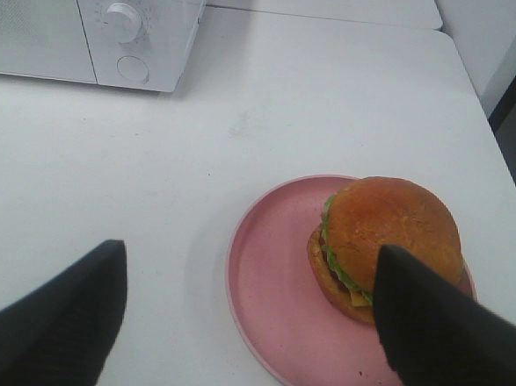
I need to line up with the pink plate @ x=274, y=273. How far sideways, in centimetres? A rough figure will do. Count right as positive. +2
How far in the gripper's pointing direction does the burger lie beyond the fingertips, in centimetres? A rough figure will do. 17
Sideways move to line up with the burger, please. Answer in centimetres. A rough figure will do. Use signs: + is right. +10
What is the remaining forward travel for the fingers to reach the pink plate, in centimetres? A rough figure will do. 22
